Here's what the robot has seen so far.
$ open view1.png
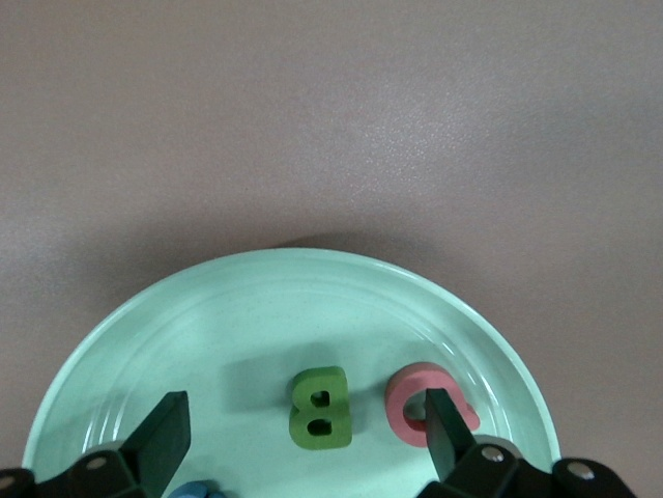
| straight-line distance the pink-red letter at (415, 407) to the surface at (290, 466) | 0.058 meters |
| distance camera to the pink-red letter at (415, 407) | 0.165 meters |
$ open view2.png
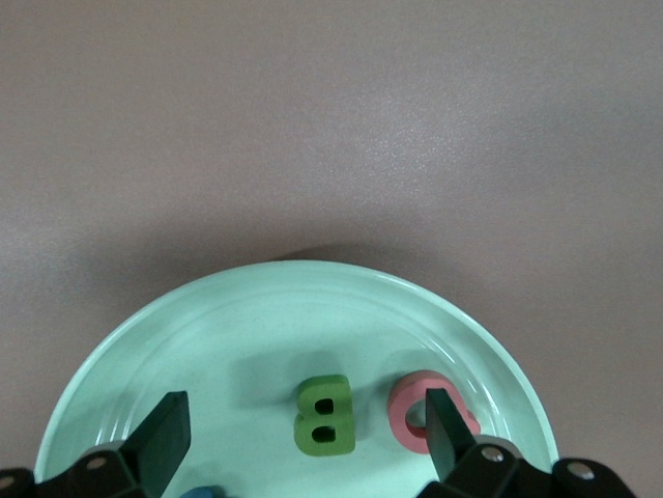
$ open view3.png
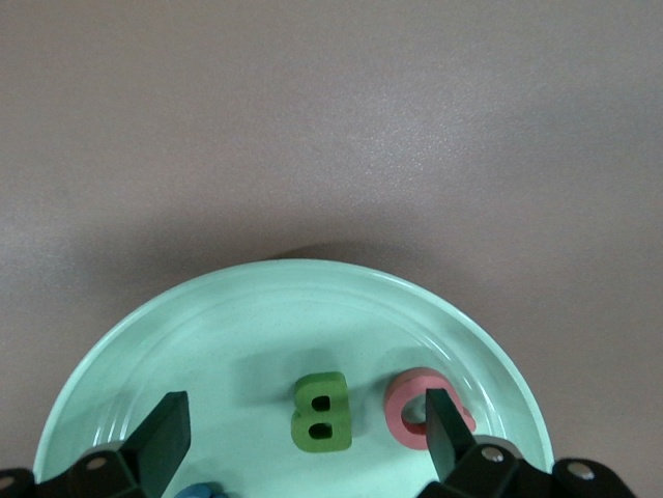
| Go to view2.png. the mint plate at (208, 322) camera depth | 0.160 meters |
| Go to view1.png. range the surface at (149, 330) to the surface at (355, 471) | 0.104 meters |
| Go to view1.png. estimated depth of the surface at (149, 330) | 0.151 meters |
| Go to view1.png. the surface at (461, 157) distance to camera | 0.158 meters |
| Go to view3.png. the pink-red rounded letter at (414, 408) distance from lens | 0.171 meters |
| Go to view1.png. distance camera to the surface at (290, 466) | 0.169 meters |
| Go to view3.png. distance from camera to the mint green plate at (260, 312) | 0.163 meters |
